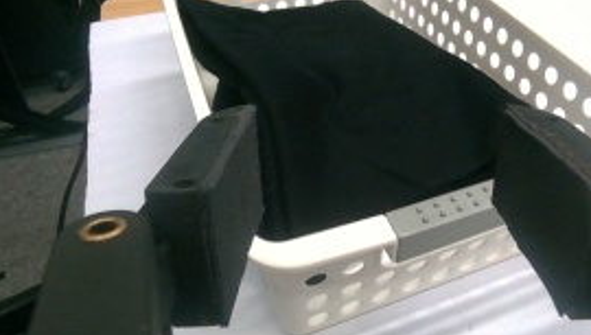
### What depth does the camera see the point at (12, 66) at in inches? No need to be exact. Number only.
58

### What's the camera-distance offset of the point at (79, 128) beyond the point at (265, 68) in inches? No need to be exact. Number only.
43

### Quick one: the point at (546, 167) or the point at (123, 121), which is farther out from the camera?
point at (123, 121)

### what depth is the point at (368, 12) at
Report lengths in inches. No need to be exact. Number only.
13

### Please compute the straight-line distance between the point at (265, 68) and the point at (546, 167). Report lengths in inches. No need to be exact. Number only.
7

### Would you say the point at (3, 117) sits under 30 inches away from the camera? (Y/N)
N.

